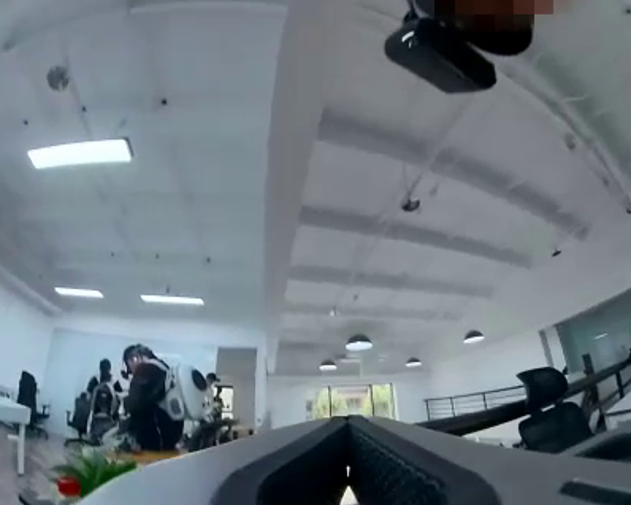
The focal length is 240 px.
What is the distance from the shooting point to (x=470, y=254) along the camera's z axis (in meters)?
4.060

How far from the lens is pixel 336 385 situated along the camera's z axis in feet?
21.752

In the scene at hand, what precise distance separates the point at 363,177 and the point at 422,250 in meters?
1.991

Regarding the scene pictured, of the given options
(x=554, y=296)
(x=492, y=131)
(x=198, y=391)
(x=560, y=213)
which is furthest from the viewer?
(x=554, y=296)

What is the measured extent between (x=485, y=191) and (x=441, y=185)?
0.606 m

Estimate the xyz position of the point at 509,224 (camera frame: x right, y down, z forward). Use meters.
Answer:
(3.429, -0.649, 3.555)

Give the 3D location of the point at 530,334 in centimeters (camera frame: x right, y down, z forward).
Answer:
(521.9, 177.3, 424.2)

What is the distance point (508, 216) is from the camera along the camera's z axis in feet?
11.202

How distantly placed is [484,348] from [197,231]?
7.543 metres

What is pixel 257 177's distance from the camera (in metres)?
3.059

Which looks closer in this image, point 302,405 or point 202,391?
point 202,391

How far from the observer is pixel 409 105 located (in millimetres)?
2224

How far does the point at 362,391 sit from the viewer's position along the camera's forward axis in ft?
21.844

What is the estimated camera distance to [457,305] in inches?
234.03

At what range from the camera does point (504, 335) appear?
4.658 m

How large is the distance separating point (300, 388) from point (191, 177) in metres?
6.308

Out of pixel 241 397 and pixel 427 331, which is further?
pixel 427 331

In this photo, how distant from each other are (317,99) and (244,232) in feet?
10.446

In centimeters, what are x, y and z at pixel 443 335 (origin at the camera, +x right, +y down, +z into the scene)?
(402.1, 252.9, 655.5)

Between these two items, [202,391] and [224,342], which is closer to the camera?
[202,391]

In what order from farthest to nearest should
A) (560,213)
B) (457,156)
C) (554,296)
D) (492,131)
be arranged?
(554,296) → (560,213) → (457,156) → (492,131)

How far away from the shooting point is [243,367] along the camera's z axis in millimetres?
4678

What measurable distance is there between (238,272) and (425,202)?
144.72 inches
